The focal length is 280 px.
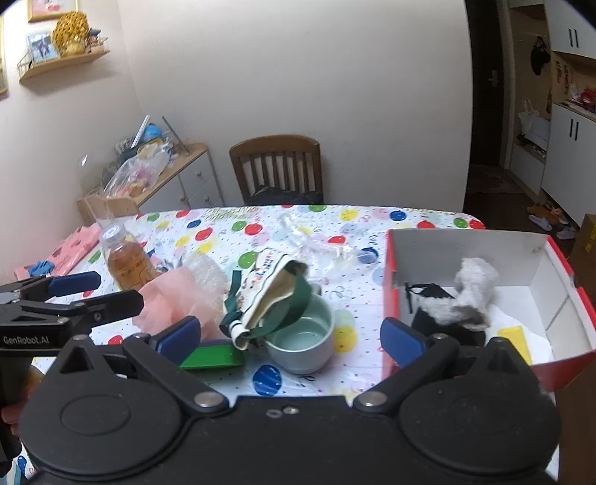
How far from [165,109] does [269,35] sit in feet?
2.08

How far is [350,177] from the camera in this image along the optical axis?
1.27 m

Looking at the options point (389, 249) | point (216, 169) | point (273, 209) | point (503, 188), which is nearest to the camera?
point (389, 249)

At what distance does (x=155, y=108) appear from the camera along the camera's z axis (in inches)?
45.83

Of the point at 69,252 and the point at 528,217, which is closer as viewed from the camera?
the point at 69,252

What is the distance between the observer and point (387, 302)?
327mm

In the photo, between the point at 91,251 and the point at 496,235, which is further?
the point at 91,251

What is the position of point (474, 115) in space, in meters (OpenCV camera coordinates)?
(1.831, -1.408, 2.087)

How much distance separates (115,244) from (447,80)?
129.1cm

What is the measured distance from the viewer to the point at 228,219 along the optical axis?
66.6 cm

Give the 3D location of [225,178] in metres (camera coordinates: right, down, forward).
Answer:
(-0.346, -0.399, 1.376)

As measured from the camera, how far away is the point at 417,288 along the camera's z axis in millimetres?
401

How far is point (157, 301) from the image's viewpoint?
1.077 ft

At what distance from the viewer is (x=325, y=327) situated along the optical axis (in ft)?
1.11

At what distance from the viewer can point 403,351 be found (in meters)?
0.10

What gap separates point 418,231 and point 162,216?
702mm

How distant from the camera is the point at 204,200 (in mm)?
1266

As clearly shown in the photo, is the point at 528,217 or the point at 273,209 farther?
the point at 528,217

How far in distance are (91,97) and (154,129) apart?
389 mm

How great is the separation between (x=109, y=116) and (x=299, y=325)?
50.80 inches

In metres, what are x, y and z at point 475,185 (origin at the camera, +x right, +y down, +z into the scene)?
(1.680, -0.641, 2.090)

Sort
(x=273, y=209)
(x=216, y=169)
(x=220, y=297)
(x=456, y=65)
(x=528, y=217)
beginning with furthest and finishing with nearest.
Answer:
1. (x=528, y=217)
2. (x=216, y=169)
3. (x=456, y=65)
4. (x=273, y=209)
5. (x=220, y=297)

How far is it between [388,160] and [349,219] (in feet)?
2.50
